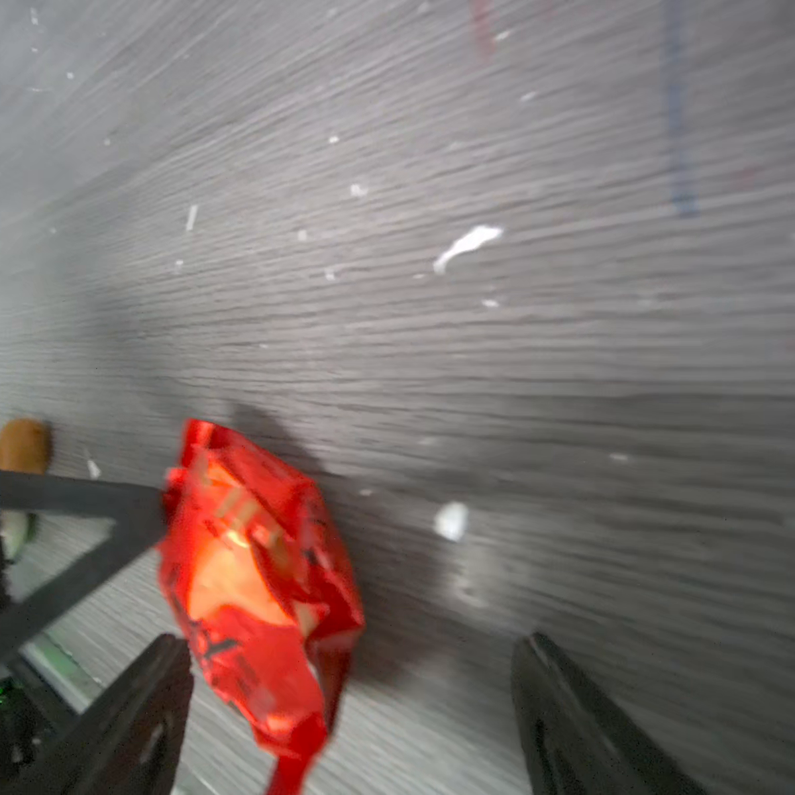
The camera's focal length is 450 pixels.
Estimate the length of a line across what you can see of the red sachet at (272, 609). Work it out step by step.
Actual span ≈ 8.5 cm
Edges: (185, 425), (330, 730)
Apparent span = √((330 - 185)² + (730 - 425)²) = 338 px
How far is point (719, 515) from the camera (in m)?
0.076
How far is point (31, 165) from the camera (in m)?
0.252
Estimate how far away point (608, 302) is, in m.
0.085
